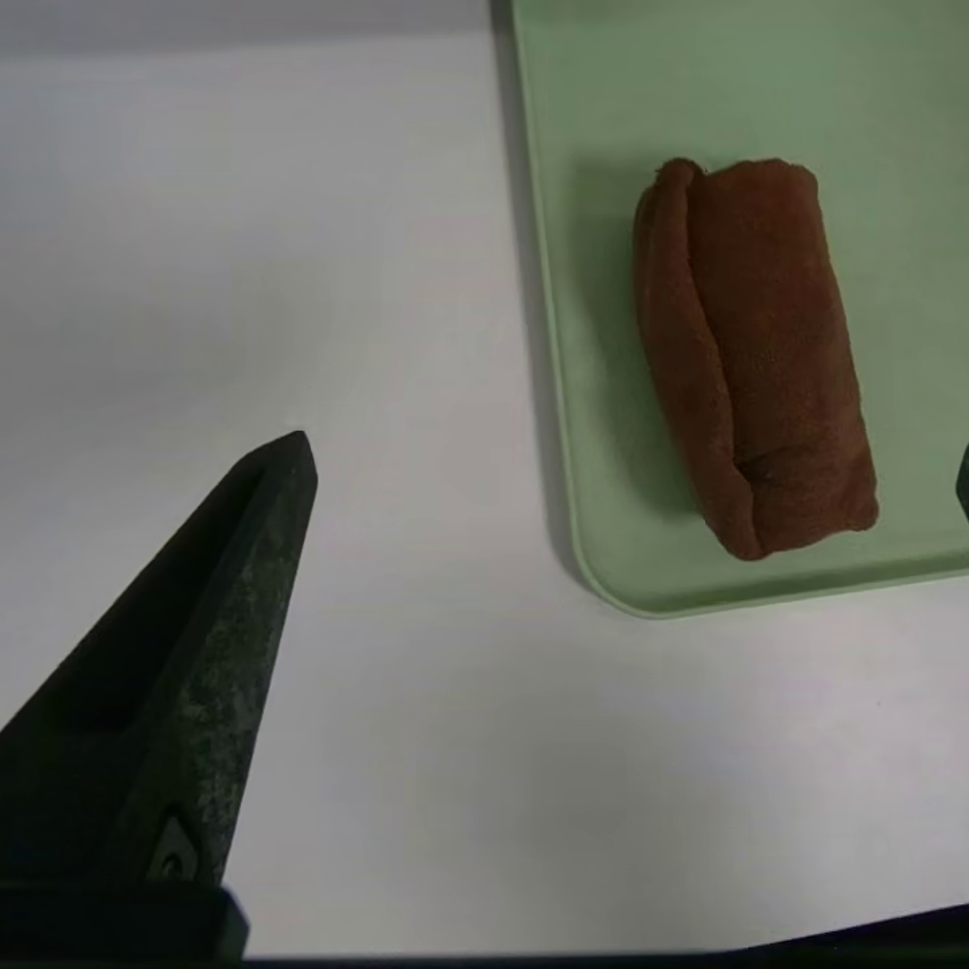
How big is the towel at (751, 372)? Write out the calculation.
True size ≈ 12.6 cm
Edge pixels: (710, 173), (789, 550)
Size in the image = √((789 − 710)² + (550 − 173)²) = 385 px
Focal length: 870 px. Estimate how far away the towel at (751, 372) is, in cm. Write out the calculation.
Depth = focal length × true size / size in the image = 870 × 12.6 / 385 = 28.5 cm
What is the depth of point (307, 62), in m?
0.31
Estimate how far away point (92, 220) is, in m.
0.30
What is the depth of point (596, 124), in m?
0.33
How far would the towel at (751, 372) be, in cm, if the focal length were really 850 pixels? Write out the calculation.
Depth = focal length × true size / size in the image = 850 × 12.6 / 385 = 27.8 cm
